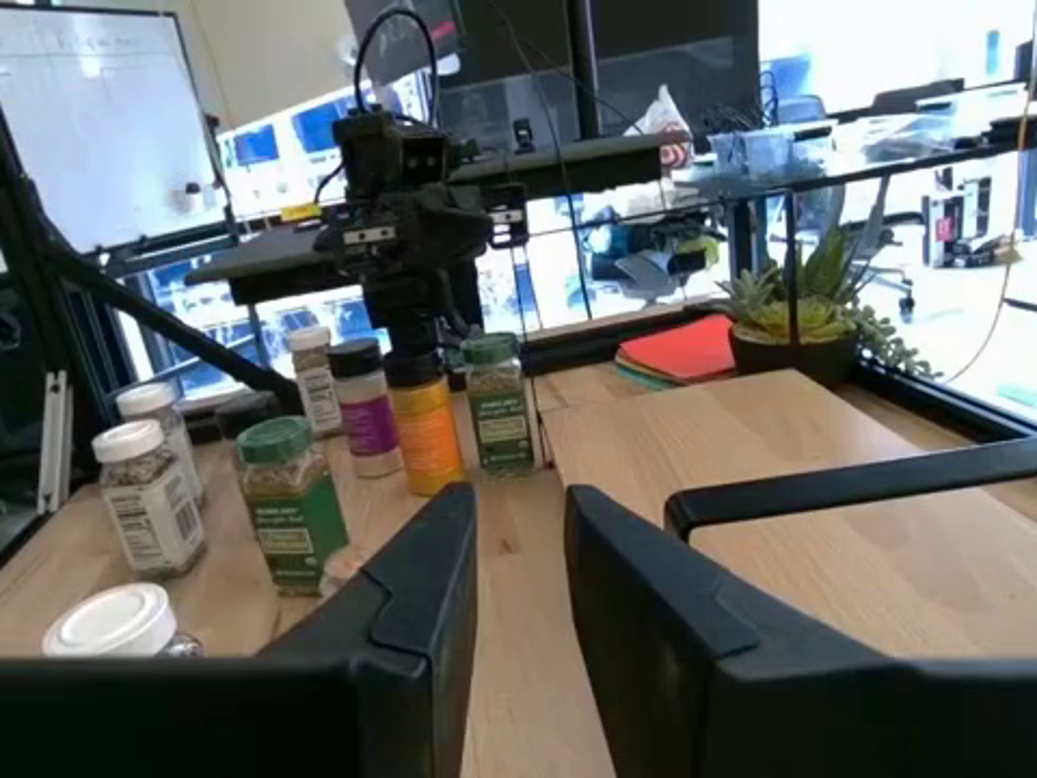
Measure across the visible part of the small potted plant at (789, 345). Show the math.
Real span: about 11.3 cm
Edges: (739, 371), (869, 307)
Apparent span = sqrt((869 - 739)^2 + (371 - 307)^2) = 145 px
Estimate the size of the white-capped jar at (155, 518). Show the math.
Real span: about 11.1 cm
Edges: (120, 425), (177, 573)
Apparent span = sqrt((177 - 120)^2 + (573 - 425)^2) = 159 px
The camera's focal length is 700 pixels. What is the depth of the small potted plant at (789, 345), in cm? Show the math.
Depth = focal length * real span / apparent span = 700 * 11.3 / 145 = 54.6 cm
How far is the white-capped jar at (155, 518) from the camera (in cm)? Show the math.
Depth = focal length * real span / apparent span = 700 * 11.1 / 159 = 48.9 cm
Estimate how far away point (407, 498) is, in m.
0.538
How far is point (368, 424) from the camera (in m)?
0.579
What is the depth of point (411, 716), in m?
0.050
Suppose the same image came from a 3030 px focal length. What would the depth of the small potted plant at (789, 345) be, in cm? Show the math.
Depth = focal length * real span / apparent span = 3030 * 11.3 / 145 = 236.1 cm
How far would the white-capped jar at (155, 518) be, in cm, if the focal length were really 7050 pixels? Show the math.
Depth = focal length * real span / apparent span = 7050 * 11.1 / 159 = 492.2 cm
